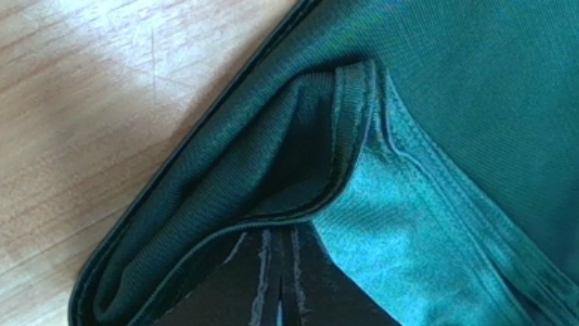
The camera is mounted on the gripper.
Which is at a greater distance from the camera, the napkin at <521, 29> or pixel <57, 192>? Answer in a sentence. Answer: For the napkin at <521, 29> versus pixel <57, 192>, the deeper object is the napkin at <521, 29>.
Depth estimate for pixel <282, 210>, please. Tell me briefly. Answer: Pixel <282, 210> lies at roughly 0.143 meters from the camera.
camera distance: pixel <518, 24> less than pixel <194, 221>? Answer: no
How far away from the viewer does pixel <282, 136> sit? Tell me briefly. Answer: The camera depth at pixel <282, 136> is 0.143 meters.
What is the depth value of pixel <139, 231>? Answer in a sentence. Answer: Seen from the camera, pixel <139, 231> lies at a depth of 0.136 meters.
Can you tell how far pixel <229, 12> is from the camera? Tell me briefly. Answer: Pixel <229, 12> appears at a camera distance of 0.125 meters.
